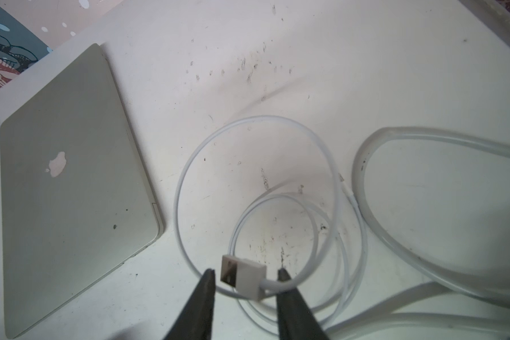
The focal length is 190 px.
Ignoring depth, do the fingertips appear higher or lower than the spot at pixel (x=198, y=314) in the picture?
In the picture, the fingertips appear higher than the spot at pixel (x=198, y=314).

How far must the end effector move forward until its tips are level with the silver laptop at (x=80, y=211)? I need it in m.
0.114 metres or so.

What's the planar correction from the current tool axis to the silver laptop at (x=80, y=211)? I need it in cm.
It's 18.9 centimetres left and 5.2 centimetres down.

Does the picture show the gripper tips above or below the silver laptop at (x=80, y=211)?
In the picture, the gripper tips are below the silver laptop at (x=80, y=211).

